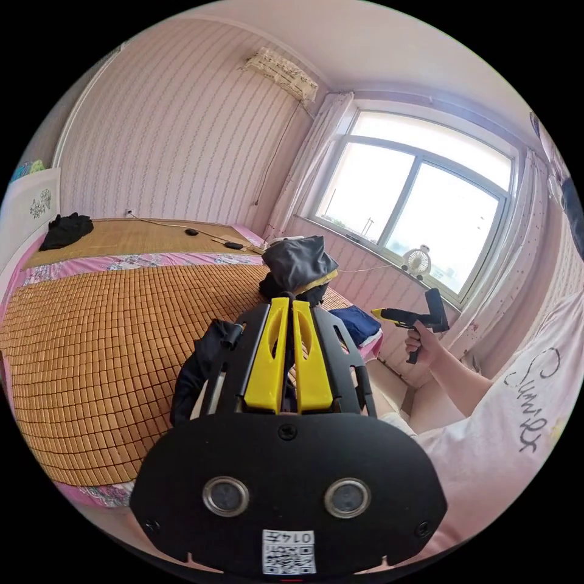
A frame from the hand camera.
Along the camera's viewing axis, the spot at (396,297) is 4.7 feet out.
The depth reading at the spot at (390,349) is 5.0 feet.
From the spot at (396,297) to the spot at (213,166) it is 7.4 feet.
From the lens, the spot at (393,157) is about 4.3 feet away.
